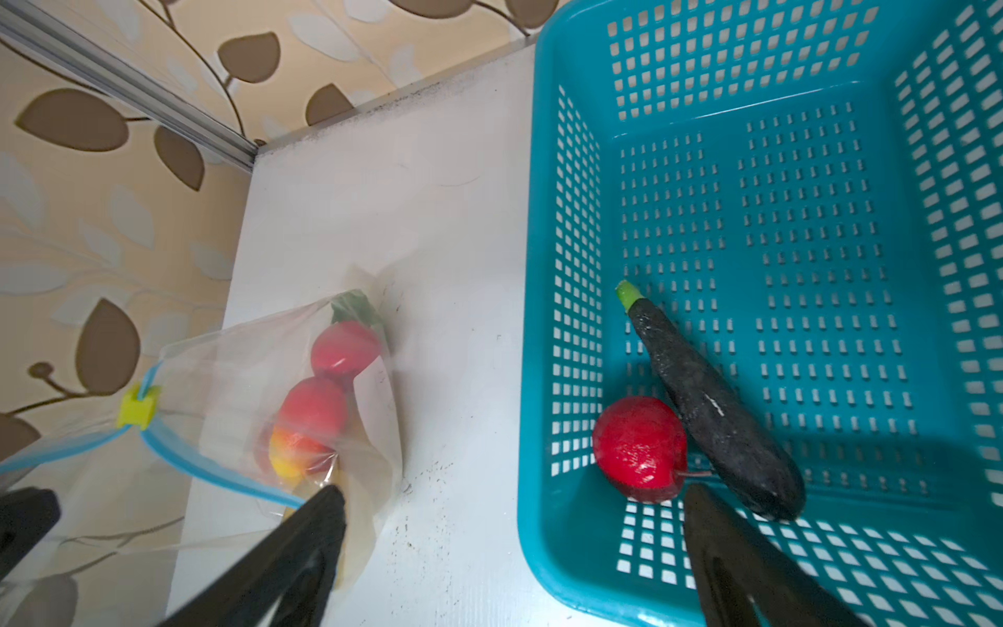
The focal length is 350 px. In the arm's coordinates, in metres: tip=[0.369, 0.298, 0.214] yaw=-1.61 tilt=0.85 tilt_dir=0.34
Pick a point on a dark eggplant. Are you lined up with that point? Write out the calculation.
Dark eggplant: at (716, 413)
Going straight down, the gripper lands at: (600, 456)
Error right in the picture ≈ 0.072 m
Error up in the picture ≈ 0.024 m
Picture right, in the arm's axes = (cos(yaw), sin(yaw)) = (cos(-1.61), sin(-1.61)) = (-0.039, -0.999)
Picture up, in the arm's axes = (-sin(yaw), cos(yaw)) = (0.999, -0.039)
Move = error right * picture right + error up * picture up = 0.072 * (-0.039, -0.999) + 0.024 * (0.999, -0.039) = (0.021, -0.073) m
Goal = tip + move = (0.369, 0.298) + (0.021, -0.073) = (0.390, 0.225) m
Length of the move = sqrt(0.021^2 + (-0.073)^2) = 0.076 m
Lined up (within 0.02 m)? 0.076 >= 0.02, so no
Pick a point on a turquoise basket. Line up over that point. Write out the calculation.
Turquoise basket: at (570, 272)
Going straight down, the gripper lands at: (600, 456)
Error right in the picture ≈ -0.008 m
Error up in the picture ≈ 0.113 m
Picture right, in the arm's axes = (cos(yaw), sin(yaw)) = (cos(-1.61), sin(-1.61)) = (-0.039, -0.999)
Picture up, in the arm's axes = (-sin(yaw), cos(yaw)) = (0.999, -0.039)
Move = error right * picture right + error up * picture up = -0.008 * (-0.039, -0.999) + 0.113 * (0.999, -0.039) = (0.113, 0.004) m
Goal = tip + move = (0.369, 0.298) + (0.113, 0.004) = (0.482, 0.302) m
Length of the move = sqrt(0.113^2 + 0.004^2) = 0.113 m
Lined up before the move (within 0.02 m)? 0.113 >= 0.02, so no
